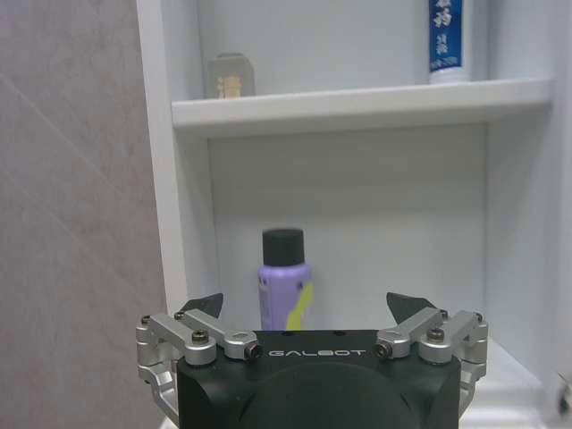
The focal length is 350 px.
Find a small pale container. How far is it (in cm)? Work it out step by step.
Pixel: (231, 75)
Opposite edges: (208, 75), (253, 75)
Apparent size = 253 - 208 = 45 px
Actual size ≈ 3.6 cm
Depth = focal length * actual size / apparent size = 350 * 3.6 / 45 = 28.0 cm
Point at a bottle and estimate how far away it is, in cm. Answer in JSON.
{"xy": [284, 280], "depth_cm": 27.2}
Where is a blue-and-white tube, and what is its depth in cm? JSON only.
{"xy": [446, 40], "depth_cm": 28.7}
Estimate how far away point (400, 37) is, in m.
0.32
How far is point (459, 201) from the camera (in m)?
0.34
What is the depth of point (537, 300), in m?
0.26
